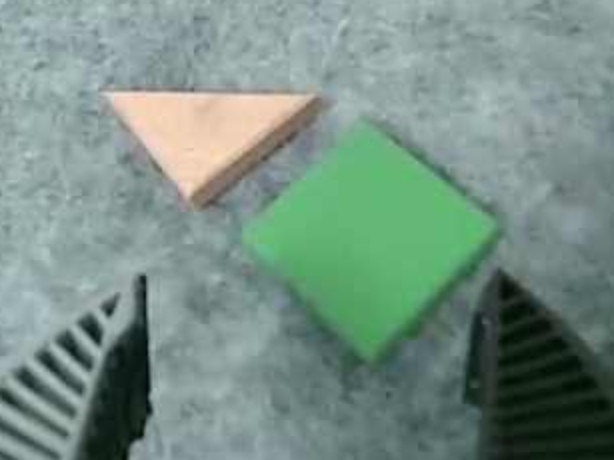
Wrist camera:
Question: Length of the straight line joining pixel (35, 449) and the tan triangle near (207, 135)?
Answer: approx 101 millimetres

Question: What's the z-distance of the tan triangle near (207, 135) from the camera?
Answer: I'd say 185 millimetres.

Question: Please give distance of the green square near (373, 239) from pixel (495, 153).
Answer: About 31 millimetres apart.

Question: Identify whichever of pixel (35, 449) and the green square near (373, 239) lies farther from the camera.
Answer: I'd go with the green square near (373, 239).

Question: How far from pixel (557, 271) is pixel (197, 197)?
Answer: 70 millimetres

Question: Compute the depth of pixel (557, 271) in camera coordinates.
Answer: I'd estimate 165 millimetres.

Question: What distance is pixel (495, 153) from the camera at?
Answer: That's 177 millimetres.

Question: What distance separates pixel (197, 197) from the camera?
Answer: Approximately 182 millimetres.

